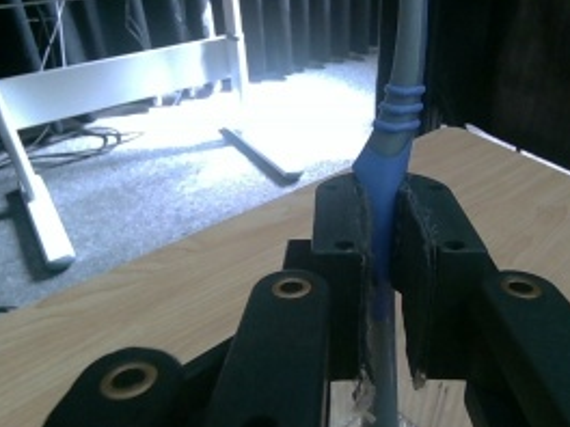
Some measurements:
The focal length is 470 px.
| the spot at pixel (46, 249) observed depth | 1.4 m. |
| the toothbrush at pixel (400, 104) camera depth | 0.1 m. |
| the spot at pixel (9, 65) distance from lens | 1.7 m. |
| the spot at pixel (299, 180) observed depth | 1.6 m. |
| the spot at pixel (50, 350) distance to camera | 0.3 m. |
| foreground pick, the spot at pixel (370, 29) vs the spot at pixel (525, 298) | The spot at pixel (525, 298). |
